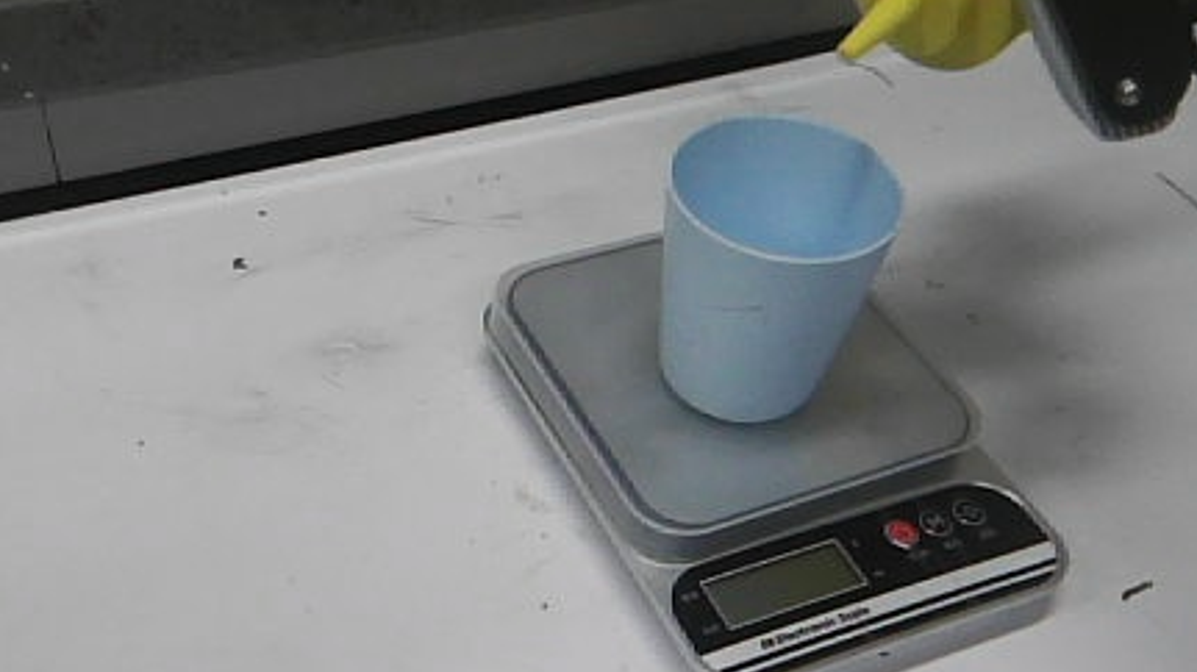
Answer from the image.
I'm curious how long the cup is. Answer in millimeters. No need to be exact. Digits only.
100
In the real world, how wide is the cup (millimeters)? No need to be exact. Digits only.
66
